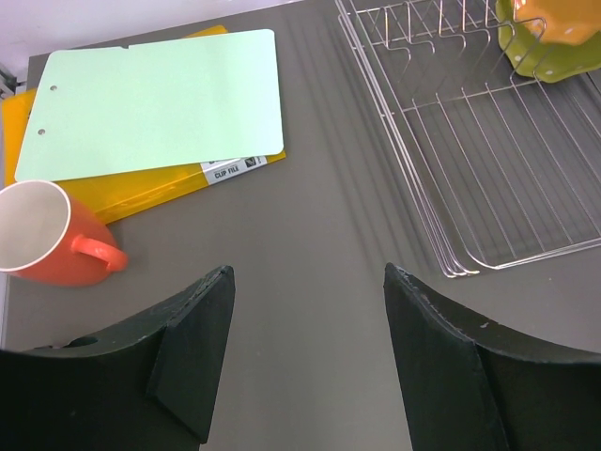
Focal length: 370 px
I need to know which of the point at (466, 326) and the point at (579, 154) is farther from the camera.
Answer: point at (579, 154)
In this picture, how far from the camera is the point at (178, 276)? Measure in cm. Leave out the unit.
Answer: 38.1
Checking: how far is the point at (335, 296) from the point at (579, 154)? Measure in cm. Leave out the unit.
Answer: 32.0
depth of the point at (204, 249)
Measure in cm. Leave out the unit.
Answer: 39.1
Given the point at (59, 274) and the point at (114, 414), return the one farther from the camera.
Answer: point at (59, 274)
